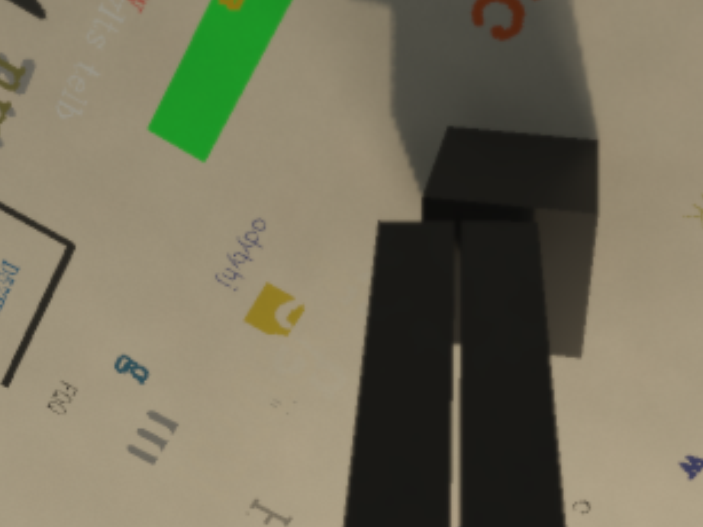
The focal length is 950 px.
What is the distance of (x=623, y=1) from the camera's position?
14.1cm

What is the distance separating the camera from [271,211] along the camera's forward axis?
6.95 inches

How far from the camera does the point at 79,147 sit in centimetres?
17.9

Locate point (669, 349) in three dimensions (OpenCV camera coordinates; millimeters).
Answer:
(59, 16, 172)

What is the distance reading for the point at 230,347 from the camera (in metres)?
0.196

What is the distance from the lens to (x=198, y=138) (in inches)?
6.77

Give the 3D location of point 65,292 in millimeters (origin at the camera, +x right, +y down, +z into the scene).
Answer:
(-55, 5, 198)

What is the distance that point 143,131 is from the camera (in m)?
0.174

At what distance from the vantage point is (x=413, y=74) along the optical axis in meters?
0.156

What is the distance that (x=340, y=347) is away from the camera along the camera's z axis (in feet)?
0.621
